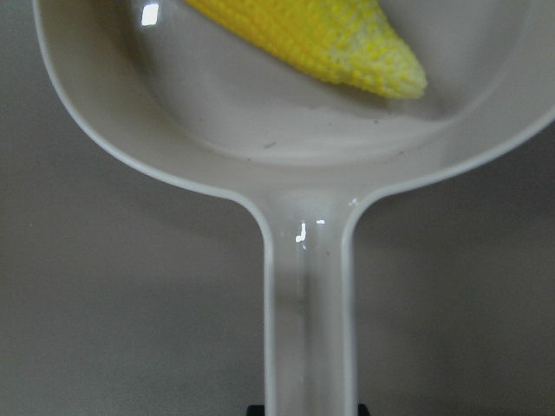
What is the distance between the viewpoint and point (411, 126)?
0.180 meters

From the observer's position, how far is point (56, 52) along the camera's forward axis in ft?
0.532

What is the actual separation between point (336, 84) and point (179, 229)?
0.121 meters

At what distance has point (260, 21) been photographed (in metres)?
0.170

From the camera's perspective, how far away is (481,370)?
21.2cm

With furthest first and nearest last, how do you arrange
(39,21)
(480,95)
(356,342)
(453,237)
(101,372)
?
(101,372), (356,342), (453,237), (480,95), (39,21)

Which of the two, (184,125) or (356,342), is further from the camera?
(356,342)

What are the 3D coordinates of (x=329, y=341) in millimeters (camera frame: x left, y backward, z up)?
(-23, -178, -58)

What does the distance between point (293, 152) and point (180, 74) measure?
6.9cm

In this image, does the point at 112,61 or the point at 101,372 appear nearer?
the point at 112,61

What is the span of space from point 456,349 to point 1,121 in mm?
300

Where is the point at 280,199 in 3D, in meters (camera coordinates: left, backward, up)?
(-0.001, -0.158, 0.004)

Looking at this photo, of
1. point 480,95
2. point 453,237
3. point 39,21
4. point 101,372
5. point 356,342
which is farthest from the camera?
point 101,372

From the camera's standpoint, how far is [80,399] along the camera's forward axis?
0.919 feet

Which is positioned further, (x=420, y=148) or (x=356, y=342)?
(x=356, y=342)

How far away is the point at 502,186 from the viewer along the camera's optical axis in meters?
0.195

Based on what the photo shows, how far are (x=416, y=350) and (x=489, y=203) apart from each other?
87 mm

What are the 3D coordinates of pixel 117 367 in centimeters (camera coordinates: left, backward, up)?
(10.6, -26.6, -10.4)

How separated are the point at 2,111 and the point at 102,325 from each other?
149 millimetres

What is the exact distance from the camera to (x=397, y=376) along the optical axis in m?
0.223

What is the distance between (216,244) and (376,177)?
0.360ft

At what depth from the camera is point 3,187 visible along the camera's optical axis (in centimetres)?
26.1

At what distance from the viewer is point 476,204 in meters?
0.198
